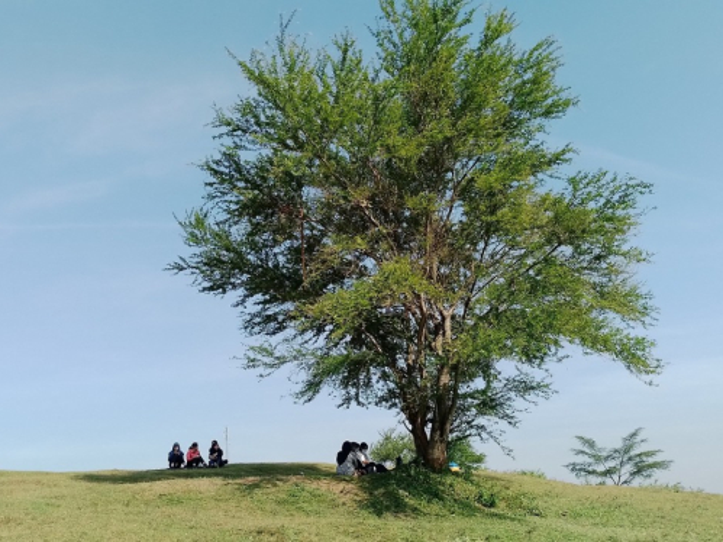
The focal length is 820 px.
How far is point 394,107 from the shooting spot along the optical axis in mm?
23012

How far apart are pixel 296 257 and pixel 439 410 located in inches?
254

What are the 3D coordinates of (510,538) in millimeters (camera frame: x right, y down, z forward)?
(3145, 5641, 17555)

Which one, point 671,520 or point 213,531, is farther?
point 671,520

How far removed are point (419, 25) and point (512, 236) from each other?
22.5 feet

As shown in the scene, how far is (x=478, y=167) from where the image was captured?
2434cm

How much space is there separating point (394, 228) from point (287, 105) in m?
4.87

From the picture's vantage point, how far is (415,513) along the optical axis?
20779 millimetres

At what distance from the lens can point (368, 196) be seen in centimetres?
2398

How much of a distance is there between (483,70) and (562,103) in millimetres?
3186

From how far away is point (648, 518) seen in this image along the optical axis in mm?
23454

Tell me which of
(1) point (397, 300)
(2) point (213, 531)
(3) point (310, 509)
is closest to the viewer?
(2) point (213, 531)

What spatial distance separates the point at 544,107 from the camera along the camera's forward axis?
25.6m

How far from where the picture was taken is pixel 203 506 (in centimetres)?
2003

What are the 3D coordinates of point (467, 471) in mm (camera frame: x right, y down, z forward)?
(3235, 6146, 25425)

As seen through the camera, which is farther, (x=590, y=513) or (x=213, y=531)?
(x=590, y=513)

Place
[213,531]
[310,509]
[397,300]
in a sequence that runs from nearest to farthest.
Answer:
[213,531]
[310,509]
[397,300]

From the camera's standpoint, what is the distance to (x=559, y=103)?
25.6m

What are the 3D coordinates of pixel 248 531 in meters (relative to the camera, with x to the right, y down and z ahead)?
(-2.32, 5.34, 16.85)

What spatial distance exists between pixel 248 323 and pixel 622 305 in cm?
1198

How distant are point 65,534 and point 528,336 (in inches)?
483

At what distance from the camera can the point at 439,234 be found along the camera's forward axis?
24683mm
